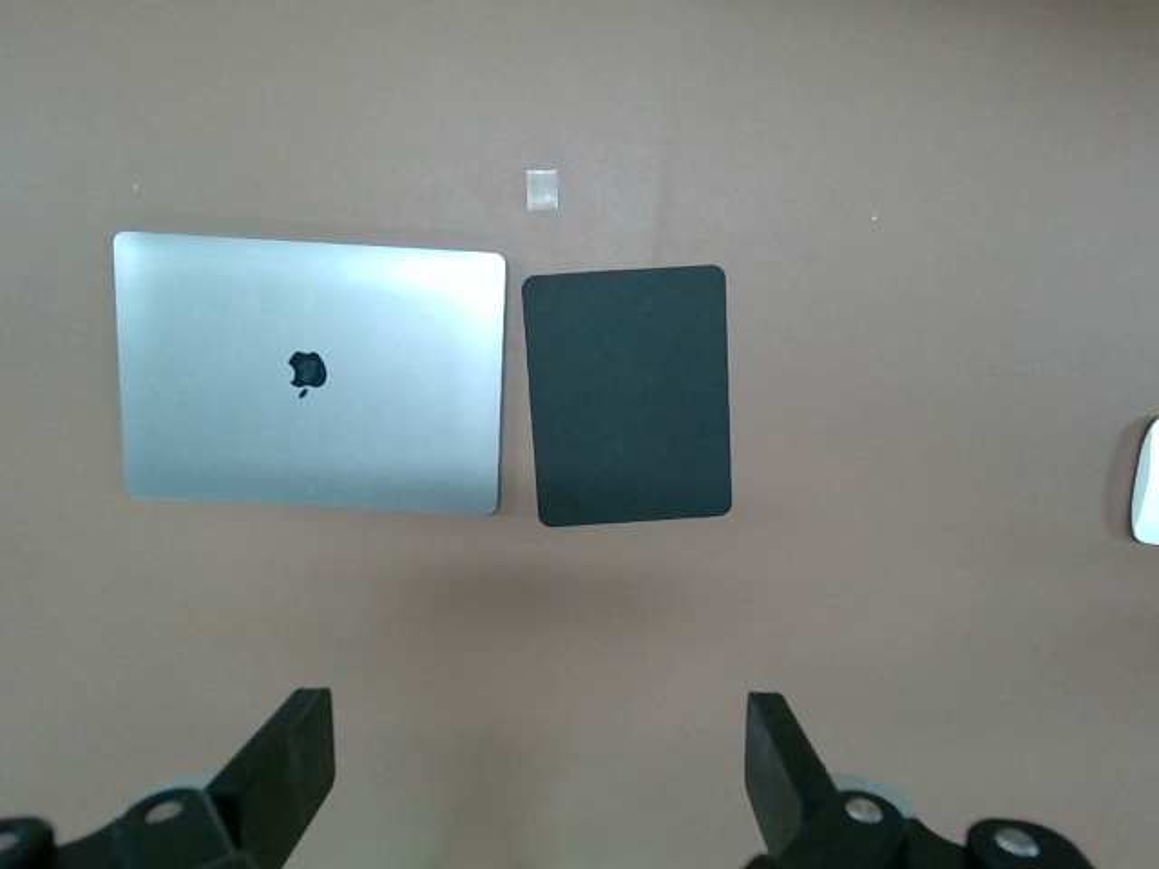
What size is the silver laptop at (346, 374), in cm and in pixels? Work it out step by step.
True size ≈ 30.4 cm
Opposite edges: (119, 363), (501, 383)
Apparent size = √((501 - 119)² + (383 - 363)²) = 383 px
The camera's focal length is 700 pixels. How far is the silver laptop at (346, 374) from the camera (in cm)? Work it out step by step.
Distance = focal length × true size / apparent size = 700 × 30.4 / 383 = 55.6 cm
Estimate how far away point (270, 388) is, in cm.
55.9
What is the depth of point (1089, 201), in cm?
56.1
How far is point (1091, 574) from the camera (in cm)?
61.3
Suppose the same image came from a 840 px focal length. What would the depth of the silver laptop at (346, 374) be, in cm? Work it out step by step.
Distance = focal length × true size / apparent size = 840 × 30.4 / 383 = 66.7 cm
